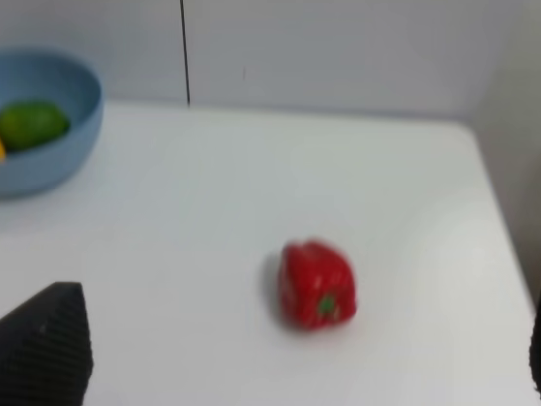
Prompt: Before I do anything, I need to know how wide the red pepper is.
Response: 7.0 centimetres.

